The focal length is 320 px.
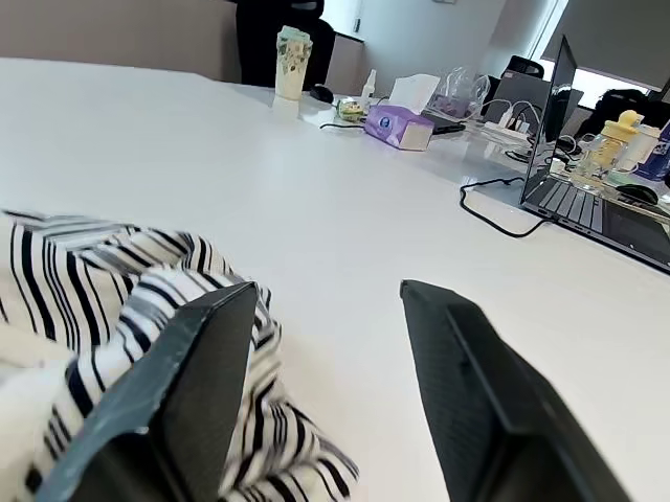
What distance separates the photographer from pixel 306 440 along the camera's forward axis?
148mm

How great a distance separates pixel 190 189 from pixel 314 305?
0.674ft

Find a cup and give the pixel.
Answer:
(294, 63)

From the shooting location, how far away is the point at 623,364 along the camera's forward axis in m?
0.26

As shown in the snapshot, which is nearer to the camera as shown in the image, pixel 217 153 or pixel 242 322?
pixel 242 322

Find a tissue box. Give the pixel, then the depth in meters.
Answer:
[398, 126], 0.667 meters

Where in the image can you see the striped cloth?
(116, 303)

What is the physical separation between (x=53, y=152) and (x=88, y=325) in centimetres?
29.1

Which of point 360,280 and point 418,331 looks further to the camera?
point 360,280

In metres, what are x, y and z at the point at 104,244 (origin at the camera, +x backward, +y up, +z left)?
(-0.195, 0.016, 0.140)

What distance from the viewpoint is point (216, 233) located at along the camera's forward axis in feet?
0.92

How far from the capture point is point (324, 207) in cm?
37.6

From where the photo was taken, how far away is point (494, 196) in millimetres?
562

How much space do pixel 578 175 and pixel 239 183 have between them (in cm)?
83.7

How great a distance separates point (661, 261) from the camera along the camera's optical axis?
0.45 m

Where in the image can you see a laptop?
[602,204]

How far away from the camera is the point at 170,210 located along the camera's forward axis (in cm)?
29.6

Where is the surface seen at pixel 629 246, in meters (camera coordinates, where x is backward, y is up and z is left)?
(-0.472, 0.035, -0.443)

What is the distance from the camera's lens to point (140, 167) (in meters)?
0.35

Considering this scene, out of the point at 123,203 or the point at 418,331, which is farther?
the point at 123,203
